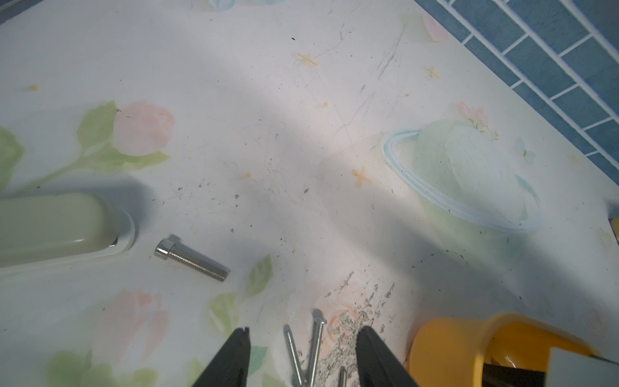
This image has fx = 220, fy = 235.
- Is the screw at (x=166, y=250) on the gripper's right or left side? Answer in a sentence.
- In the photo, the screw at (x=166, y=250) is found to the left of the gripper.
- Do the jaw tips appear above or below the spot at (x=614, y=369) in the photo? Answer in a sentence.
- In the photo, the jaw tips are above the spot at (x=614, y=369).
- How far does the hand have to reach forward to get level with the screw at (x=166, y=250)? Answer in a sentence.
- Measured along the approach axis, the fingertips are short of the screw at (x=166, y=250) by 2.1 inches.
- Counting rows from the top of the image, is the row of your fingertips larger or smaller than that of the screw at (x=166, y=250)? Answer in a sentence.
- The row number is larger for the fingertips.
